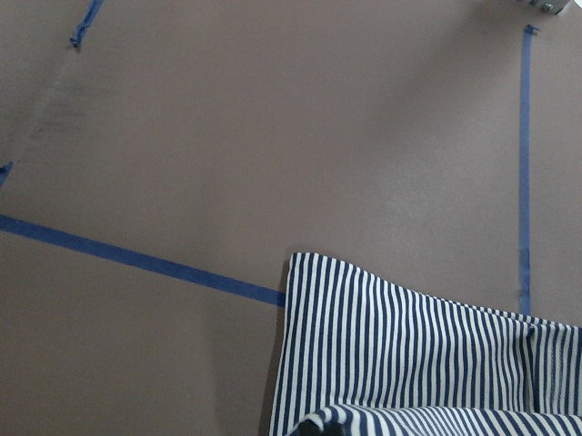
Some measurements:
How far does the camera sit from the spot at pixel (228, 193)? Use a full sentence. Measured from the camera, the spot at pixel (228, 193) is 12.6 in away.
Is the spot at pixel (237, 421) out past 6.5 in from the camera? Yes
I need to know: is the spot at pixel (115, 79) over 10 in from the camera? Yes
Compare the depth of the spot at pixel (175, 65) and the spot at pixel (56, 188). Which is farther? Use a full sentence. Between the spot at pixel (175, 65) and the spot at pixel (56, 188), the one lying at greater depth is the spot at pixel (175, 65).
